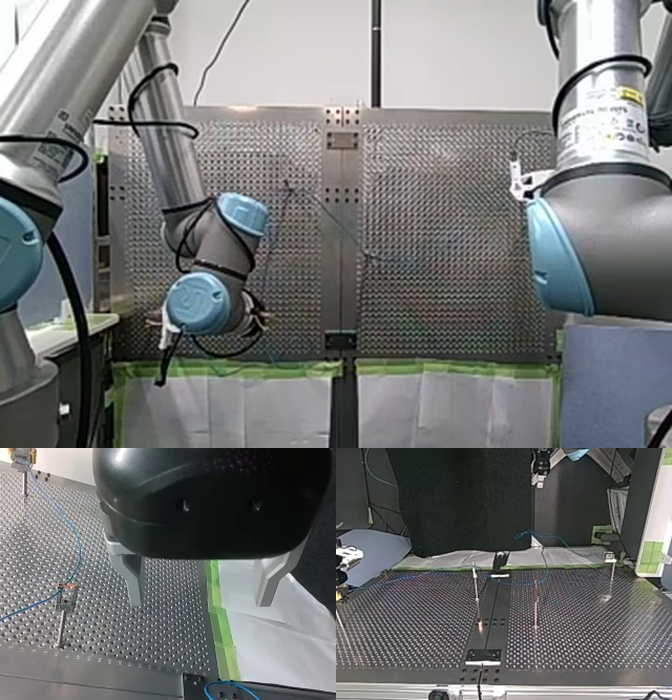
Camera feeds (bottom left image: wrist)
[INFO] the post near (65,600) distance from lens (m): 0.537
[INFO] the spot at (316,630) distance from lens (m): 0.890
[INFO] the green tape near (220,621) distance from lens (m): 0.794
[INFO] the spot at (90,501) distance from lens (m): 1.017
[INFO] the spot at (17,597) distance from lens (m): 0.670
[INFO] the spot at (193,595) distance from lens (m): 0.838
